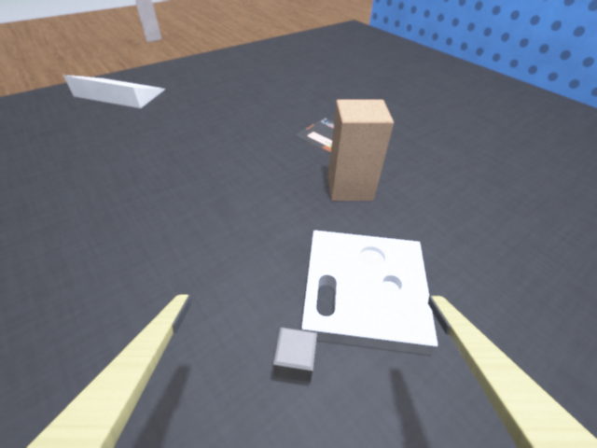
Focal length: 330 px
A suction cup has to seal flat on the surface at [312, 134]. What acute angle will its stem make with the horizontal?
~90°
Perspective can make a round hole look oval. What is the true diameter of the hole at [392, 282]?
~0.5 inches
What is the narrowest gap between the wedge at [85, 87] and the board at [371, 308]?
~11.5 inches
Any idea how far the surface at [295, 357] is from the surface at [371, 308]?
~2.3 inches
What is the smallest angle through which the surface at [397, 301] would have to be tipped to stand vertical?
~90°
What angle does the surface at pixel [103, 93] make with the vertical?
~0°
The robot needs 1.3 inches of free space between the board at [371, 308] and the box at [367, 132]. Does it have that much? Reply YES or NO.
YES
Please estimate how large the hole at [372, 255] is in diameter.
~0.7 inches
